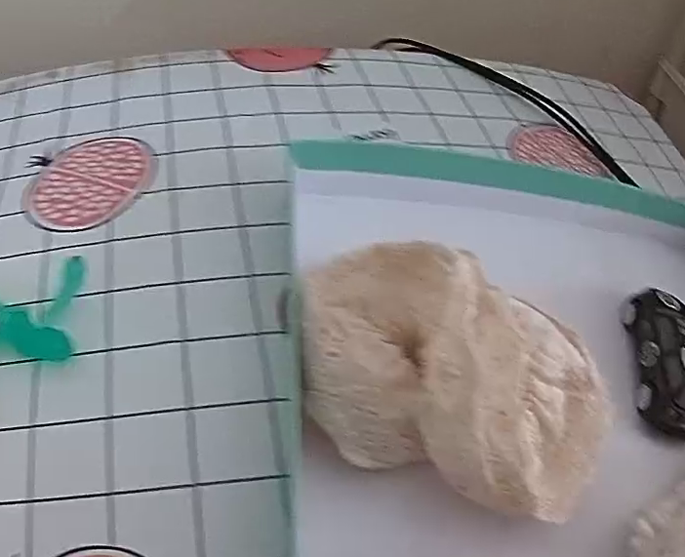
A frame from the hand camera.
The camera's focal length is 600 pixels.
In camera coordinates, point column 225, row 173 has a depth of 29.6 centimetres.
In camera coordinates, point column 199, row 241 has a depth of 26.6 centimetres.
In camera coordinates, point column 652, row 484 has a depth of 21.4 centimetres.
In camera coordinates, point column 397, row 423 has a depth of 19.2 centimetres.
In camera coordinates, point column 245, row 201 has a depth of 28.5 centimetres.
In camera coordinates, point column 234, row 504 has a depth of 19.2 centimetres.
